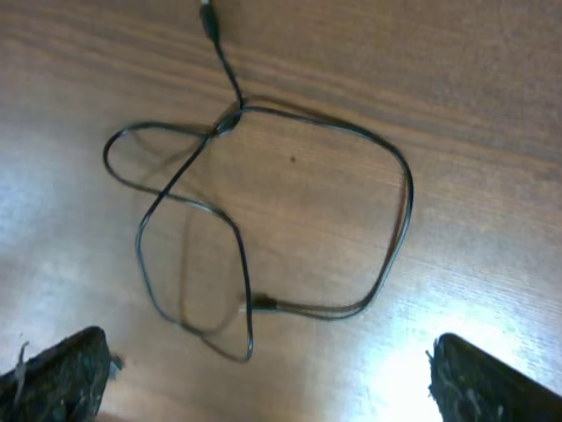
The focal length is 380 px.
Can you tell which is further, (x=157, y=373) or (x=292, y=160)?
(x=157, y=373)

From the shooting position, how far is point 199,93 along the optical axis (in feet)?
0.851

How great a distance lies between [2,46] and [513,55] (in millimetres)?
350

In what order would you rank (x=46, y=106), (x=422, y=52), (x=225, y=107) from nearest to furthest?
(x=422, y=52) → (x=225, y=107) → (x=46, y=106)

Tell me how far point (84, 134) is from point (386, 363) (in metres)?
0.284

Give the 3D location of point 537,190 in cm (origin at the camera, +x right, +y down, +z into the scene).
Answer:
(16.0, -1.3, 23.7)

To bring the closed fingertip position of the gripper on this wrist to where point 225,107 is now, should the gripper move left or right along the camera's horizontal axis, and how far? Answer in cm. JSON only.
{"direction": "left", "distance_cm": 3.6}

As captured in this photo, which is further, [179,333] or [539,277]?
[179,333]

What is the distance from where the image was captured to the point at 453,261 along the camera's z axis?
257 mm

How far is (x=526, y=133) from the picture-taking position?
0.231 metres

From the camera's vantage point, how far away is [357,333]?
0.924ft

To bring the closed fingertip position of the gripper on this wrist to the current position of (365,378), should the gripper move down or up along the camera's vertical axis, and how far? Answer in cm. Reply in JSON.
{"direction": "down", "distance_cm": 9.2}

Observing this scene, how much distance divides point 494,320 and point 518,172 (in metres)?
0.102

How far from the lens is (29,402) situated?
0.064 meters

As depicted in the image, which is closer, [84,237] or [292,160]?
[292,160]

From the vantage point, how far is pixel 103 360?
9.2 centimetres

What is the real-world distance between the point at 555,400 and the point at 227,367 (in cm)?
28.0

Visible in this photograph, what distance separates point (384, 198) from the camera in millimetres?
255

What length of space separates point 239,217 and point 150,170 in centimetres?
7.5

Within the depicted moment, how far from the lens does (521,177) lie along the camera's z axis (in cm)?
23.7

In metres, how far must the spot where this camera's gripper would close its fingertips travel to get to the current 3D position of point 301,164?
0.178

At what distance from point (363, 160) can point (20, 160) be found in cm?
26.7

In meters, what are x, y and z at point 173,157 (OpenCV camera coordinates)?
(-0.078, -0.039, 0.274)

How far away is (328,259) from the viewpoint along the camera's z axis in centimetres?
27.2

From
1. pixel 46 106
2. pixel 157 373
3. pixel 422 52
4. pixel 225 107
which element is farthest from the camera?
pixel 157 373

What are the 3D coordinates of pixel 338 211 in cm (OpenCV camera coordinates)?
(4.0, 0.0, 26.2)

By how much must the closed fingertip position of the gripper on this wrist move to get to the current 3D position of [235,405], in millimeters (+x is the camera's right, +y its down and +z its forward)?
(-36, 128, 223)
